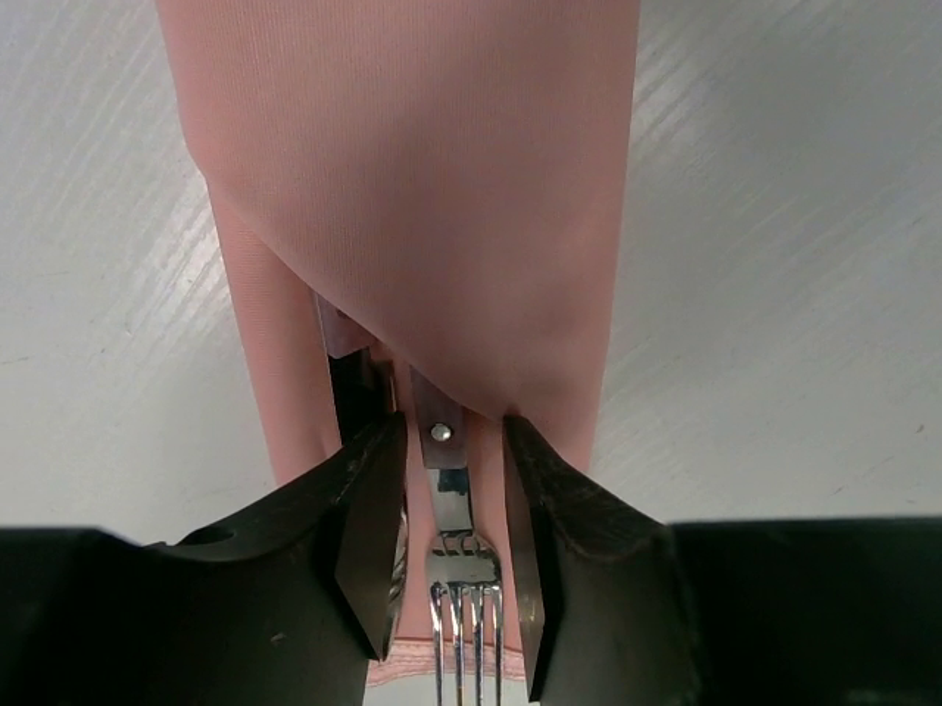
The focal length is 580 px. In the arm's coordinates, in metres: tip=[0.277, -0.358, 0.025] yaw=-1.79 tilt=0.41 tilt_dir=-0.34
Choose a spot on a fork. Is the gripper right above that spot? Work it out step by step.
Fork: at (462, 565)
Going straight down, the gripper lands at: (452, 419)
Gap right in the image ≈ 0.002 m
Gap up in the image ≈ -0.053 m
Image right, in the arm's axes = (cos(yaw), sin(yaw)) = (cos(-1.79), sin(-1.79)) = (-0.217, -0.976)
Image up, in the arm's axes = (-sin(yaw), cos(yaw)) = (0.976, -0.217)
Move = gap right × image right + gap up × image up = 0.002 × (-0.217, -0.976) + (-0.053) × (0.976, -0.217) = (-0.052, 0.010) m
Goal = tip + move = (0.277, -0.358) + (-0.052, 0.010) = (0.225, -0.348) m
Distance to move = √((-0.052)² + 0.010²) = 0.053 m
Lined up (within 0.02 m)? 0.053 ≥ 0.02, so no
